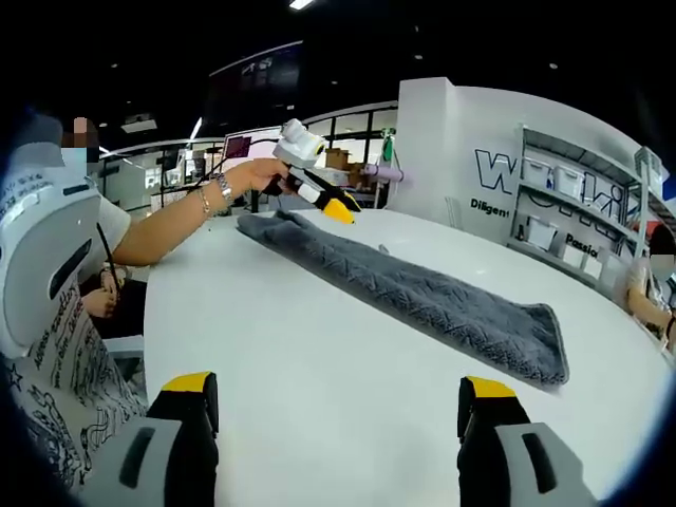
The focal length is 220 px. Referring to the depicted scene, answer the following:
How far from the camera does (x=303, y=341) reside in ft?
0.663

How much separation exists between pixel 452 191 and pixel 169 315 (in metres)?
2.882

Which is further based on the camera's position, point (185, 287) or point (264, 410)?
point (185, 287)

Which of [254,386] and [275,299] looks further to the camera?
[275,299]

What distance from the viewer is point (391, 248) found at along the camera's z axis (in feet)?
1.702

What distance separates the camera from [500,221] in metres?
2.055

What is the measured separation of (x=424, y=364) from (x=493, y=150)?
286.5 centimetres

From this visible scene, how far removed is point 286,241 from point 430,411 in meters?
0.349

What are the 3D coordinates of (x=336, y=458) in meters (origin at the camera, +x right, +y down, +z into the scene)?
(-0.001, 0.116, 0.101)

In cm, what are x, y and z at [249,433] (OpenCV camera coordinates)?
(-5.8, 10.6, 10.8)

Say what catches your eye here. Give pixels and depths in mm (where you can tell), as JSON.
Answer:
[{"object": "towel", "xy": [423, 301], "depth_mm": 251}, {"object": "white patterned shirt", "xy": [66, 376]}]

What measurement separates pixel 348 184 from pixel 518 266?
8.493 ft

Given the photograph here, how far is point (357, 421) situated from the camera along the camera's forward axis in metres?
0.129

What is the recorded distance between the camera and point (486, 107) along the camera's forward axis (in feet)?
5.580

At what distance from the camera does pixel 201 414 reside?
61 millimetres

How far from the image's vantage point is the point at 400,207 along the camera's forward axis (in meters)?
2.779

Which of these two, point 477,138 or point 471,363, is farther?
point 477,138

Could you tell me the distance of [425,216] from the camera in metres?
2.632
